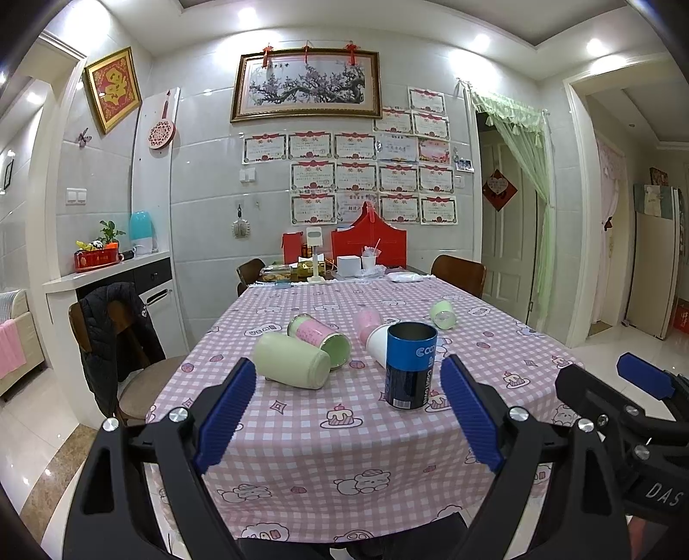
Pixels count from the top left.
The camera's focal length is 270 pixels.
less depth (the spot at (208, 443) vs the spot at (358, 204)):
The spot at (208, 443).
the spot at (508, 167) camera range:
6.7 feet.
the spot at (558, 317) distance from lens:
6.1 feet.
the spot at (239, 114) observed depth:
4.4 feet.
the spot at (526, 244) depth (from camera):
6.8 feet.
